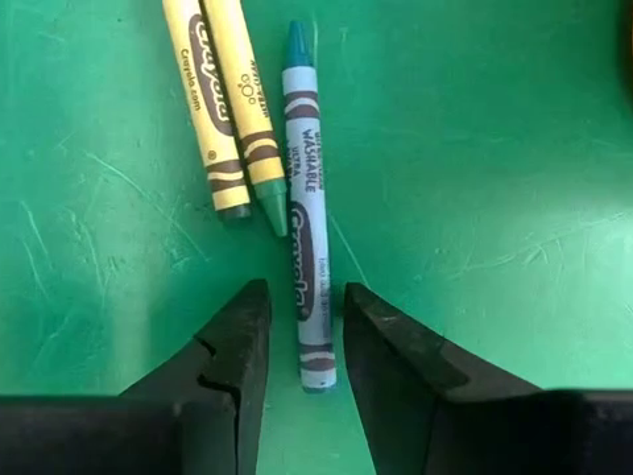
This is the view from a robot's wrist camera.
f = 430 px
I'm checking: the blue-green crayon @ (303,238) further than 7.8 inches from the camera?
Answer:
Nope.
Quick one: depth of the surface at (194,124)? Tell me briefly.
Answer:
The surface at (194,124) is at a depth of 3.7 inches.
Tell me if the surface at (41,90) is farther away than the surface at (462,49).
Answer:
Nope.
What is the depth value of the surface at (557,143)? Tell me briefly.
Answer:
The surface at (557,143) is at a depth of 4.8 inches.
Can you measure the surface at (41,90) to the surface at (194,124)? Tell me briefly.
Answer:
The distance separating the surface at (41,90) and the surface at (194,124) is roughly 1.4 inches.
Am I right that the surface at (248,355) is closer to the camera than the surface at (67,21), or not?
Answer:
Yep.
